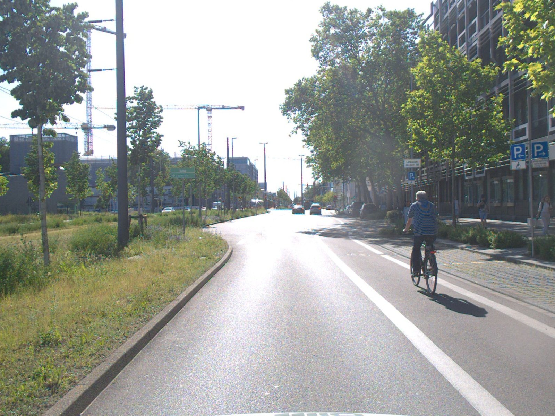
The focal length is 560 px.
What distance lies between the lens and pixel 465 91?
72.9ft

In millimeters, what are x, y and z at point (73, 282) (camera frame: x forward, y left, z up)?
(10181, 3670, -1284)

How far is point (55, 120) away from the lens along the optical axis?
11.4 m

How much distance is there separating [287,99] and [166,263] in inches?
1433

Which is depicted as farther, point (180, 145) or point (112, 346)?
point (180, 145)

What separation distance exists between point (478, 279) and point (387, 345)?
20.0 feet

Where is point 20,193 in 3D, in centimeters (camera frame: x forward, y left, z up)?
(7981, 3626, 193)

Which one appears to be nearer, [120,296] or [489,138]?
[120,296]

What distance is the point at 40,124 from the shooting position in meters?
10.4

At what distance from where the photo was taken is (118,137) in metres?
18.8

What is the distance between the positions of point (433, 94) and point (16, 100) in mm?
17174

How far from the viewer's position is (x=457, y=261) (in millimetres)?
15183

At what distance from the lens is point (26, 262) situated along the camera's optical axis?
34.8 ft

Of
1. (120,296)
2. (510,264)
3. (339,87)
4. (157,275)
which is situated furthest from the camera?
(339,87)

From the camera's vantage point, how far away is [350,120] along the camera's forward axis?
4428 cm

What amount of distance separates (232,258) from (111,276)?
609cm

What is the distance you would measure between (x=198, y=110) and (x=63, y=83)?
110 feet

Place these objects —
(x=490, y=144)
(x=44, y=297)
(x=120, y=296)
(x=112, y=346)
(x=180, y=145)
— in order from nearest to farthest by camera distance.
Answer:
(x=112, y=346)
(x=120, y=296)
(x=44, y=297)
(x=490, y=144)
(x=180, y=145)

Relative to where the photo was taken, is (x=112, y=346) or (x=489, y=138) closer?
(x=112, y=346)

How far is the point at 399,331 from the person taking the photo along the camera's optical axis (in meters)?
6.81

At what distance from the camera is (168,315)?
24.4 feet

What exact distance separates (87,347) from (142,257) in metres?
9.45

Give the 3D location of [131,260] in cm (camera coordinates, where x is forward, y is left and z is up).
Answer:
(1470, 379, -129)
